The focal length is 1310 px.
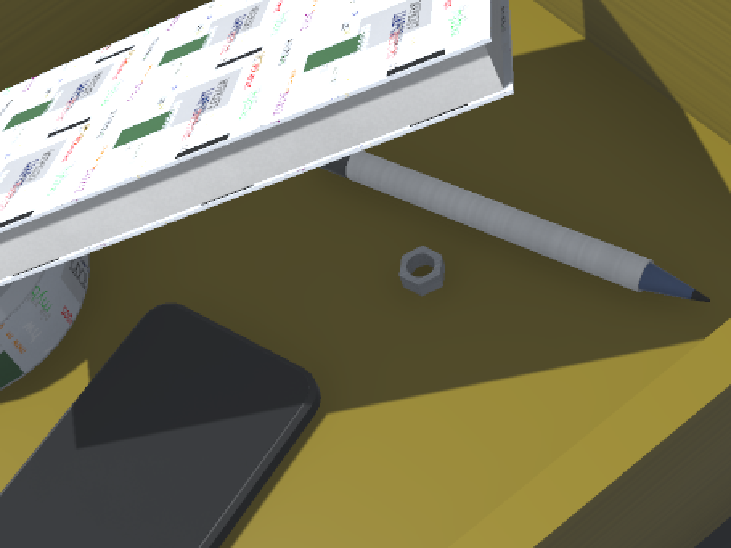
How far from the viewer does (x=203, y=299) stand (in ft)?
1.404

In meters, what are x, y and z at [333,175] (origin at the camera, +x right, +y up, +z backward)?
(-0.011, 0.033, -0.445)

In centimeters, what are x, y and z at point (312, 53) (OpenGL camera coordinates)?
(-1.3, 5.6, -33.0)

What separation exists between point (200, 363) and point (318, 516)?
6.3 centimetres

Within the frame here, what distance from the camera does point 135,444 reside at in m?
0.393

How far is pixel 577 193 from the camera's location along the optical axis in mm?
419

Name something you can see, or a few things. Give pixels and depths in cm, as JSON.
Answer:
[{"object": "nut", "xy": [418, 261], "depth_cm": 41.4}, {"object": "pen", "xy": [513, 225], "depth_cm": 40.5}, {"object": "book", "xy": [201, 111], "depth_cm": 33.0}]

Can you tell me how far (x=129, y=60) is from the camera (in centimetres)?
40.2

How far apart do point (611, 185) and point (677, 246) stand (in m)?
0.031

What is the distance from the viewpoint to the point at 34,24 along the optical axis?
476mm

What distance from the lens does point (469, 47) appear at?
28.7 centimetres

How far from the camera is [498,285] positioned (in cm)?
40.6

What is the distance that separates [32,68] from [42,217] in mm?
184

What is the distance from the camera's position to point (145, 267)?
0.441m
